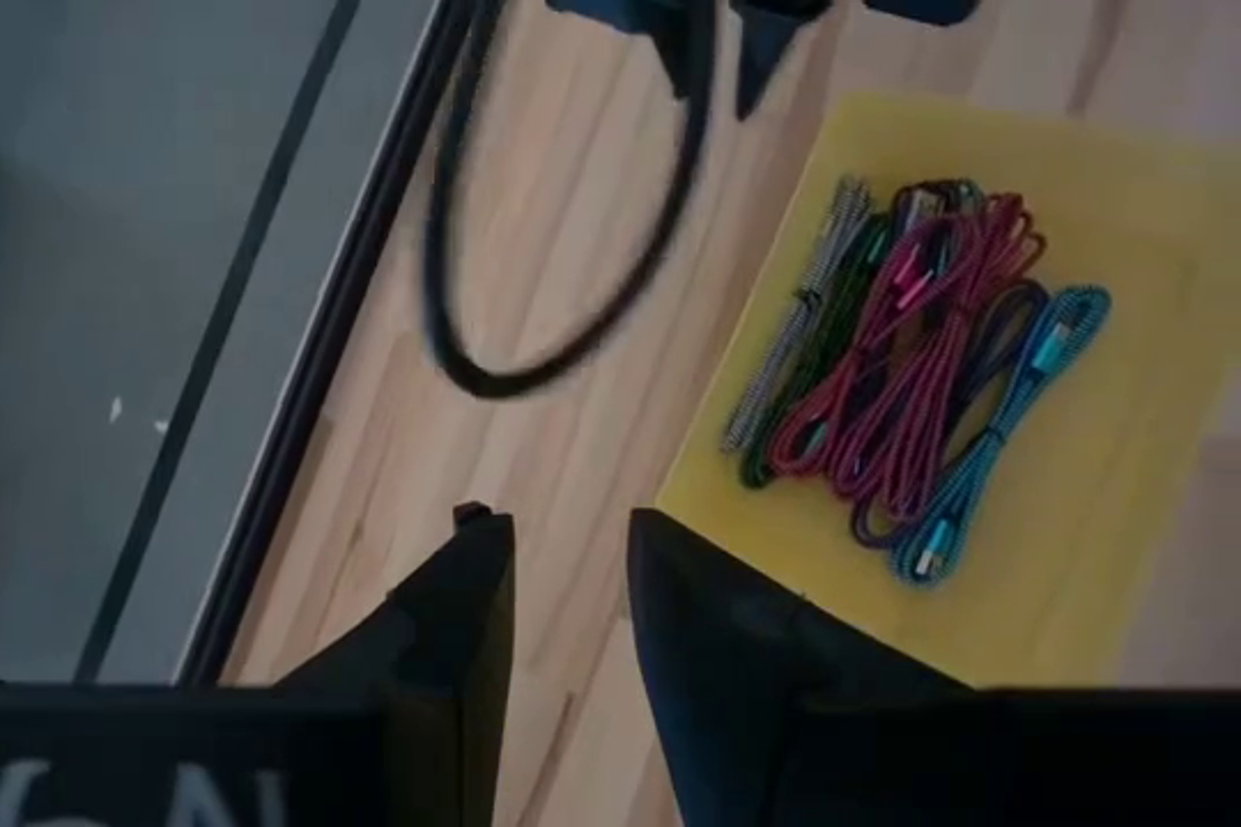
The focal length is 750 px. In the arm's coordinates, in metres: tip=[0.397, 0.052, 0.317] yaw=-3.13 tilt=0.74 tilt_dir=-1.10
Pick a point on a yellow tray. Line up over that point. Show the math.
Yellow tray: at (1134, 198)
Where the gripper would land: (766, 623)
Gap right in the image ~ 0.196 m
Gap up in the image ~ 0.200 m
Image right, in the arm's axes = (cos(yaw), sin(yaw)) = (cos(-3.13), sin(-3.13)) = (-1.000, -0.012)
Image up, in the arm's axes = (-sin(yaw), cos(yaw)) = (0.012, -1.000)
Move = gap right * image right + gap up * image up = 0.196 * (-1.000, -0.012) + 0.200 * (0.012, -1.000) = (-0.194, -0.202) m
Target = tip + move = (0.397, 0.052) + (-0.194, -0.202) = (0.203, -0.150) m
Distance to move = sqrt((-0.194)**2 + (-0.202)**2) = 0.280 m
Lined up to begin with (within 0.02 m)? 0.280 >= 0.02, so no
